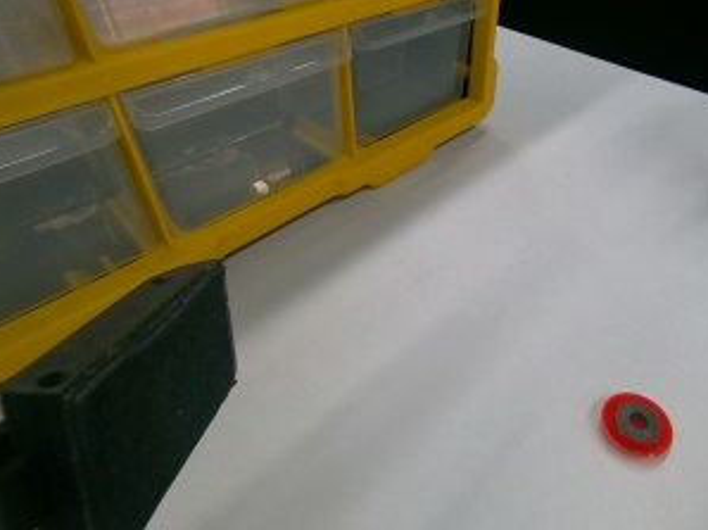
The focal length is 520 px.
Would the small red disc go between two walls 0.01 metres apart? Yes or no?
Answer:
no
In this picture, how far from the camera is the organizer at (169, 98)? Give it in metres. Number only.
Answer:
0.215
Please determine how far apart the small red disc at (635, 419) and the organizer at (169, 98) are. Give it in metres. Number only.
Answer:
0.238
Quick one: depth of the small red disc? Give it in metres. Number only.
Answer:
0.217
